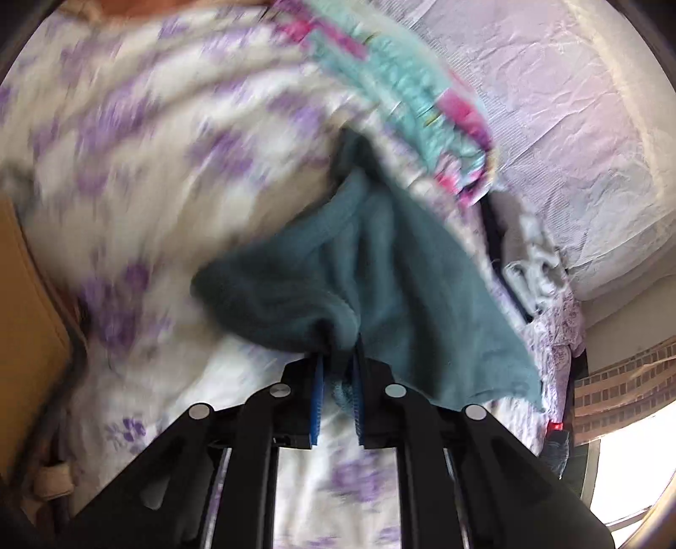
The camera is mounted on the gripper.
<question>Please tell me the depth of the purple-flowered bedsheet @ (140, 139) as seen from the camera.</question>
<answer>Maybe 3.7 inches.</answer>
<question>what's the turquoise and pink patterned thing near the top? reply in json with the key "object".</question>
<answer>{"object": "bundled patterned fabric"}</answer>
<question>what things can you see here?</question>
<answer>there's a dark green-grey cloth, a white sheet with purple flowers, a bright turquoise and pink bundle of fabric, some grey and black fabric, a tan object at the left and a black gripper.</answer>
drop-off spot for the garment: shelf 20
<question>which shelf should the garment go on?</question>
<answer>it should go on shelf 20.</answer>
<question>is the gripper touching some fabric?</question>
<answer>yes, its jaws are right on a piece of fabric.</answer>
